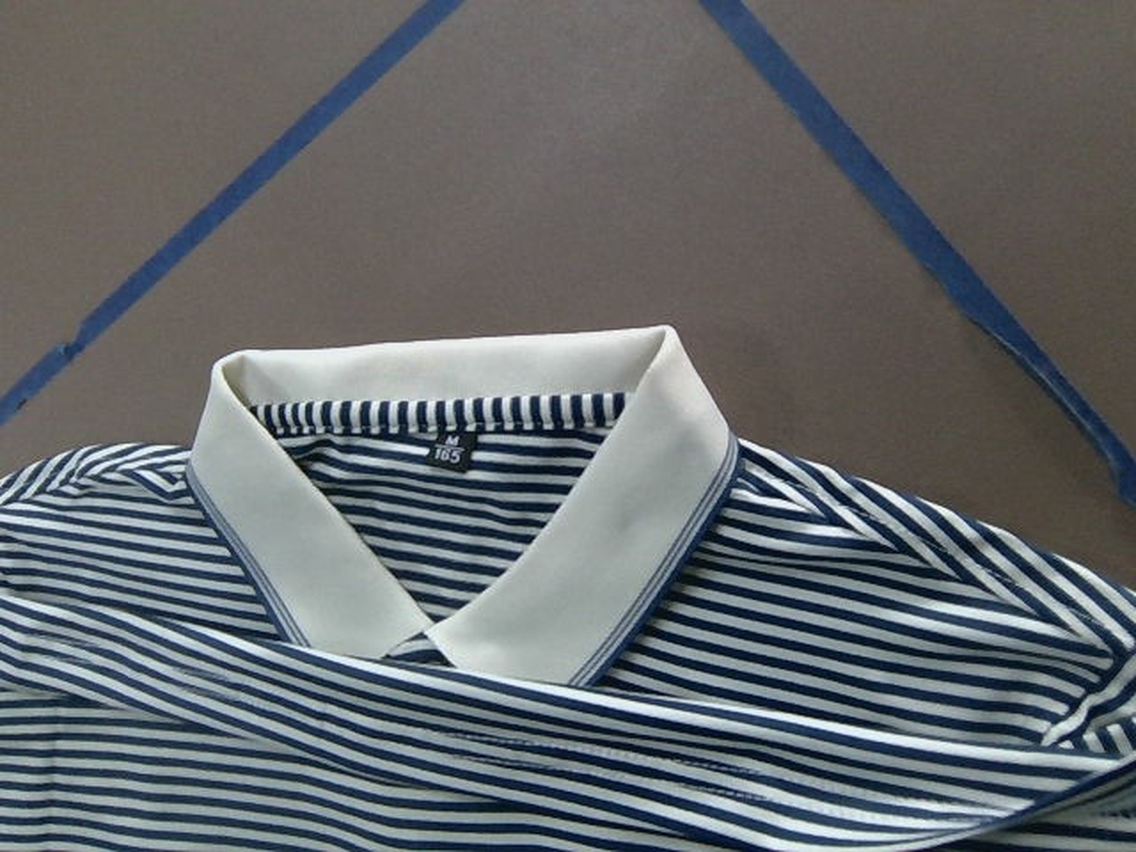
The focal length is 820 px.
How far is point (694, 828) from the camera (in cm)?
23.5
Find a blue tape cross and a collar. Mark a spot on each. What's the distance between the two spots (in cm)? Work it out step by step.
Blue tape cross: pixel (877, 187), depth ≈ 24.5 cm
Collar: pixel (558, 616), depth ≈ 26.1 cm
Difference across the image ≈ 16.3 cm
Depth difference = 26.1 - 24.5 = 1.6 cm
Straight-line distance = sqrt(difference across the image^2 + depth difference^2) = sqrt(16.3^2 + 1.6^2) = 16.4 cm
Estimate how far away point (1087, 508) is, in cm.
22.5
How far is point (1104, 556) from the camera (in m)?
0.223
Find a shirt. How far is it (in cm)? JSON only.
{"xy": [480, 593], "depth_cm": 27.2}
